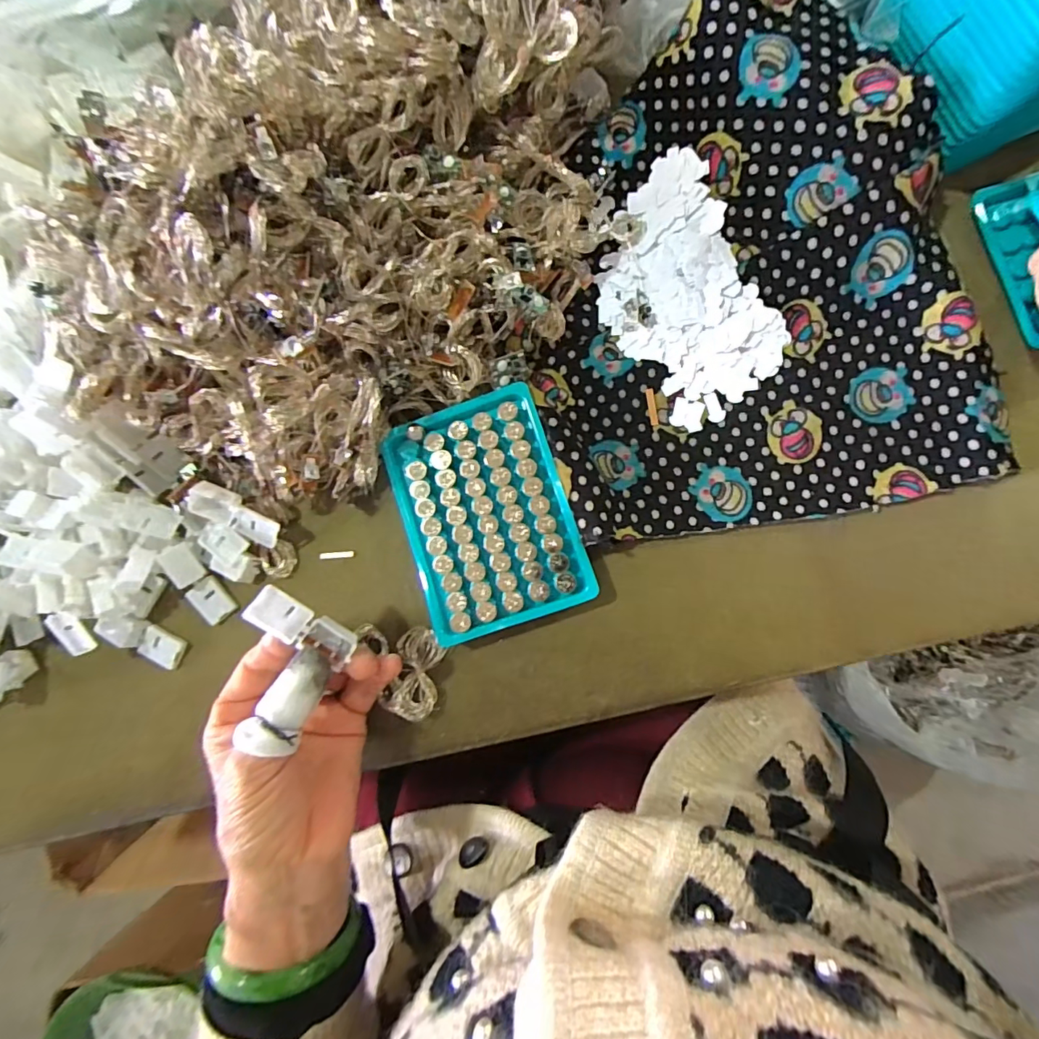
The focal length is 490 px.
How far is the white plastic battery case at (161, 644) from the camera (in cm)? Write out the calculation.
Opposite edges: (142, 637), (182, 659)
Actual size ≈ 2.9 cm
Size in pixels = √((182 − 142)² + (659 − 637)²) = 46 px
Distance = focal length × actual size / size in pixels = 490 × 2.9 / 46 = 30.9 cm
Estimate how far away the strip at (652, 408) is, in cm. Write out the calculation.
Opposite edges: (648, 388), (654, 427)
Actual size ≈ 2.3 cm
Size in pixels = √((654 − 648)² + (427 − 388)²) = 39 px
Distance = focal length × actual size / size in pixels = 490 × 2.3 / 39 = 28.9 cm
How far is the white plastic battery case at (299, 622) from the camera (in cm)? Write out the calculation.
Opposite edges: (252, 600), (351, 656)
Actual size ≈ 5.9 cm
Size in pixels = √((351 − 252)² + (656 − 600)²) = 114 px
Distance = focal length × actual size / size in pixels = 490 × 5.9 / 114 = 25.4 cm
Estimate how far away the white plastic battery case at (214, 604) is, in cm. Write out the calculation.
Opposite edges: (195, 582), (226, 619)
Actual size ≈ 3.1 cm
Size in pixels = √((226 − 195)² + (619 − 582)²) = 48 px
Distance = focal length × actual size / size in pixels = 490 × 3.1 / 48 = 31.6 cm
